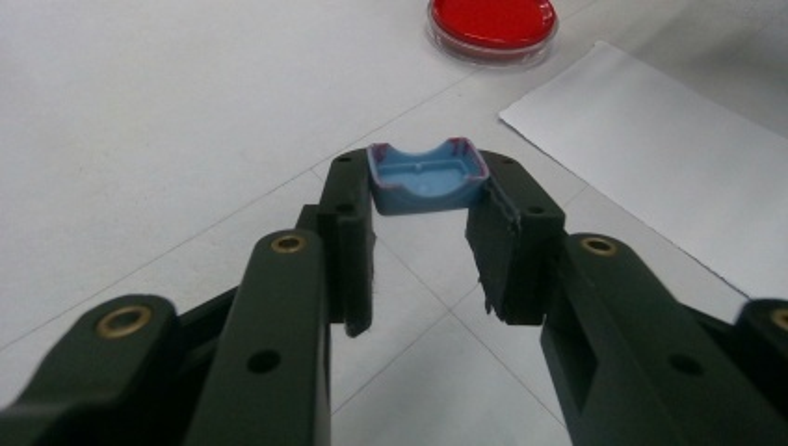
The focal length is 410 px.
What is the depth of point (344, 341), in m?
0.146
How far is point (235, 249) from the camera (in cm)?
16.5
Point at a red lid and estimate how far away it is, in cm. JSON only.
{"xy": [491, 23], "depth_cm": 24.0}
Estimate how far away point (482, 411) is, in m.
0.135
